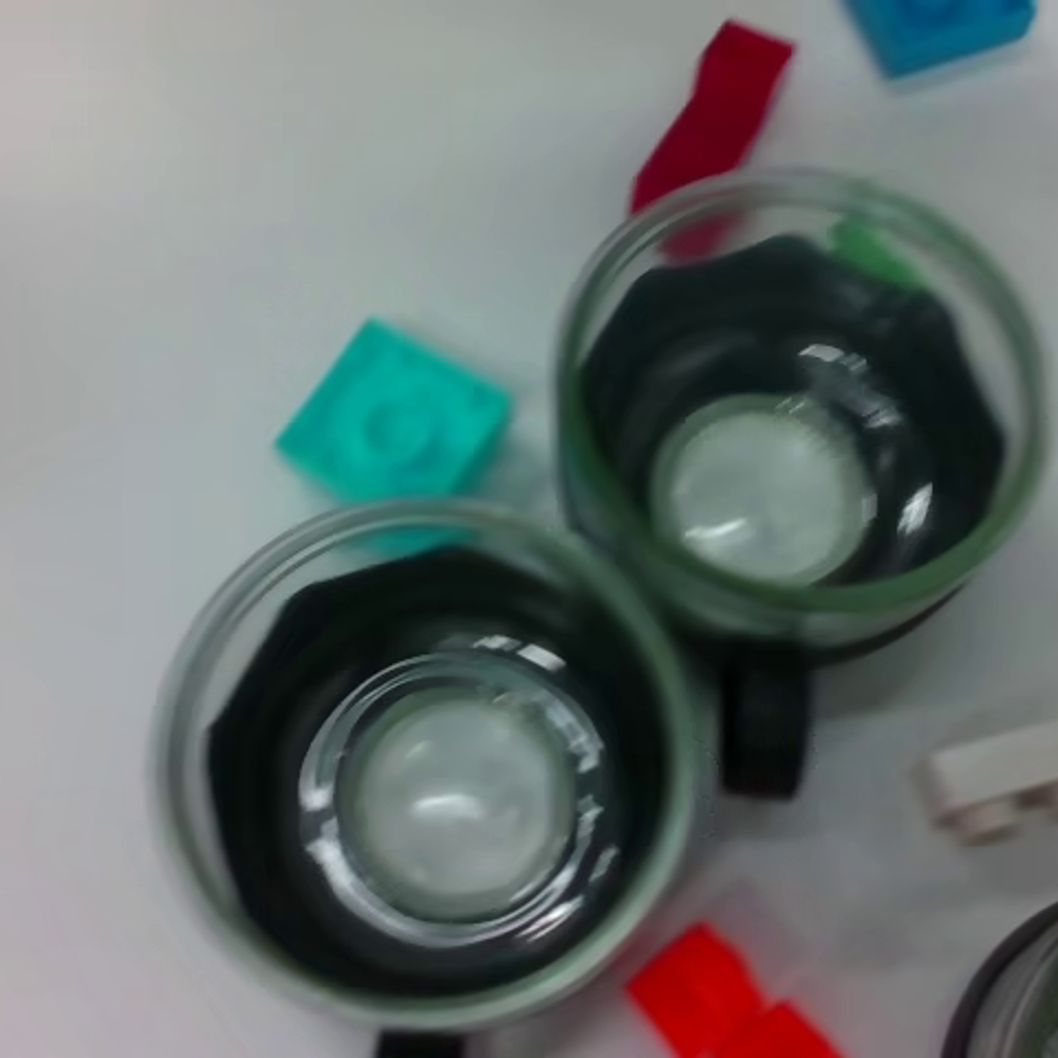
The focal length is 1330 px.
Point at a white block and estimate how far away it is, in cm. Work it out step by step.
Position in the image: (1056, 765)
Edges: (1015, 729), (1035, 806)
Size in pixels = sqrt((1035 - 1015)**2 + (806 - 729)**2) = 80 px
Physical size ~ 1.3 cm
Depth = focal length * physical size / size in pixels = 1330 * 1.3 / 80 = 21.6 cm
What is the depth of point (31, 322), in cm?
26.5
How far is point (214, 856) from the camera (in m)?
0.199
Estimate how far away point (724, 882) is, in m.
0.227
